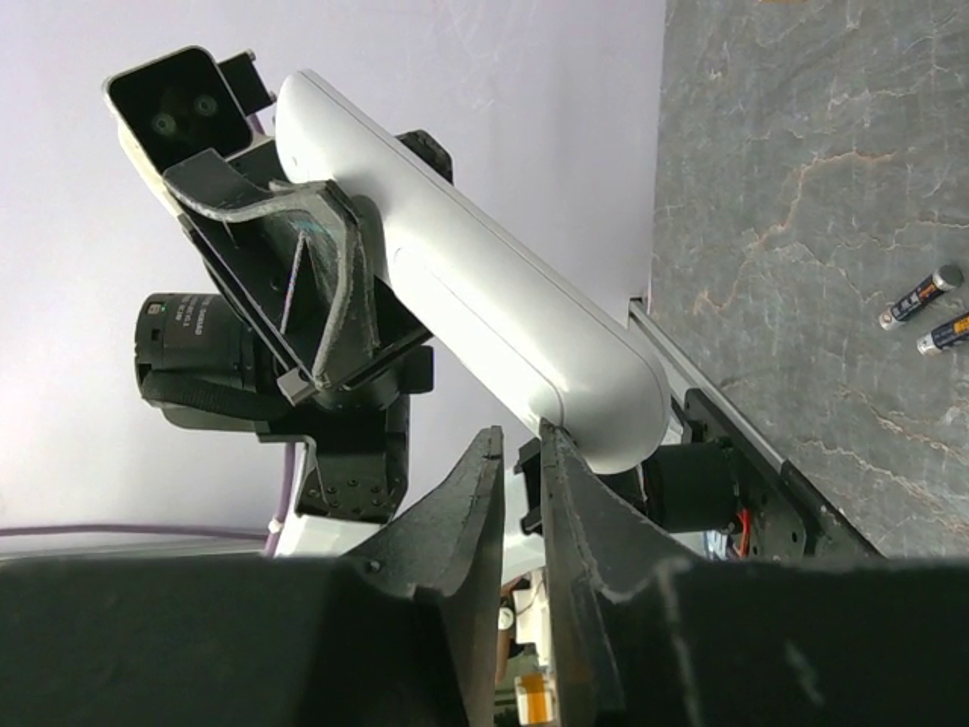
[request] What's the range from the camera to the battery at <944, 280>? (Unit: meters) Number only.
[reply] 0.257
[request] In order to align with the battery at <944, 280>, should the arm translate left or right?
[reply] right
